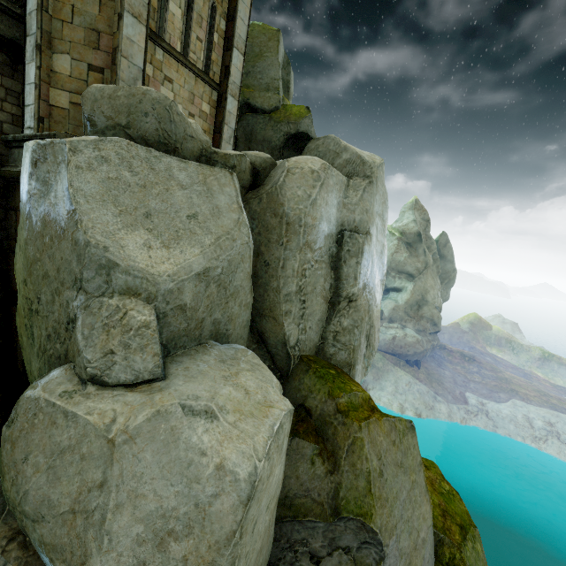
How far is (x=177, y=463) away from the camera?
13.3 ft

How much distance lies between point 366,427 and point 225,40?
14362mm

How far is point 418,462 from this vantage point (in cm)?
870

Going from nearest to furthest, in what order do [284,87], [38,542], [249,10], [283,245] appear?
[38,542] → [283,245] → [249,10] → [284,87]

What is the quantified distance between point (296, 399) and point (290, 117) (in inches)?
511

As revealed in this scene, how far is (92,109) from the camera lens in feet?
22.2

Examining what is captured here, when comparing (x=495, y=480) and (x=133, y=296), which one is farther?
(x=495, y=480)

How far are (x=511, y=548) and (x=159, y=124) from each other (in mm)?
45377

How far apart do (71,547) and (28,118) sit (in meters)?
9.65

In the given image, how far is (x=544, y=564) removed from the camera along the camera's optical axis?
27.0 m

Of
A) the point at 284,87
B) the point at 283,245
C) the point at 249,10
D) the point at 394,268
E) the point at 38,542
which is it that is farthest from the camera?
the point at 394,268

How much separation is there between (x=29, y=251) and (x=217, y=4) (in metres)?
10.9

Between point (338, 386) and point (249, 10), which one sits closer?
point (338, 386)

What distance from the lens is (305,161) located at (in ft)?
30.2

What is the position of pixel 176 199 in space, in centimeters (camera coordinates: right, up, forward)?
(-242, 189, 641)

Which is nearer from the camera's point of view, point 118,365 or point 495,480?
point 118,365

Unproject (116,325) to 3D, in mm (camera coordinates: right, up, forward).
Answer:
(-2782, -716, 4723)

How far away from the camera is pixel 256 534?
4609mm

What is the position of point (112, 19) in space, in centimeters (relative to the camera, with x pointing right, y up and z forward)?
(-455, 706, 757)

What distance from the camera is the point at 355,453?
7320mm

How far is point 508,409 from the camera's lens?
1612 inches

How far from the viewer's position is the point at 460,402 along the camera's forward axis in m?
41.7

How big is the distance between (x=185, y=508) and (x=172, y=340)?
281cm
